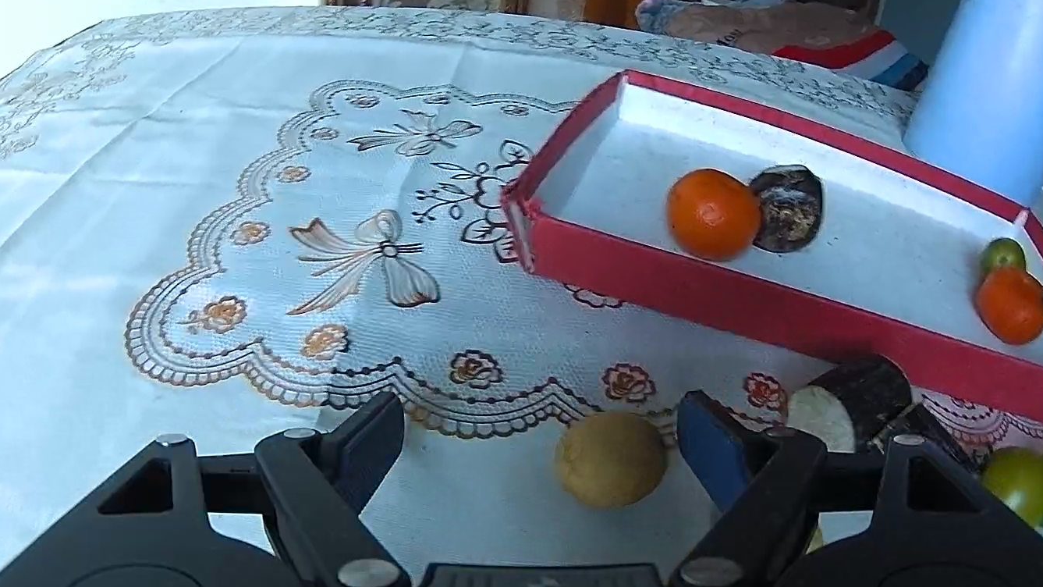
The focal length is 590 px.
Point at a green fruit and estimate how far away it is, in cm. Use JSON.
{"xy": [1002, 254], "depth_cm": 26.0}
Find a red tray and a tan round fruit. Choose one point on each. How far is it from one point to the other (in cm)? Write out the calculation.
Red tray: at (782, 301), depth ≈ 20.3 cm
Tan round fruit: at (611, 459), depth ≈ 14.9 cm
Difference across the image ≈ 8.0 cm
Depth difference = 20.3 - 14.9 = 5.4 cm
Straight-line distance = sqrt(difference across the image^2 + depth difference^2) = sqrt(8.0^2 + 5.4^2) = 9.7 cm
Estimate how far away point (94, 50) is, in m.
0.432
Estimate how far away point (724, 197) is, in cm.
24.5
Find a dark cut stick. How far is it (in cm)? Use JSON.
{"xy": [853, 407], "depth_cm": 15.9}
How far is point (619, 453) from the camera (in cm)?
14.9
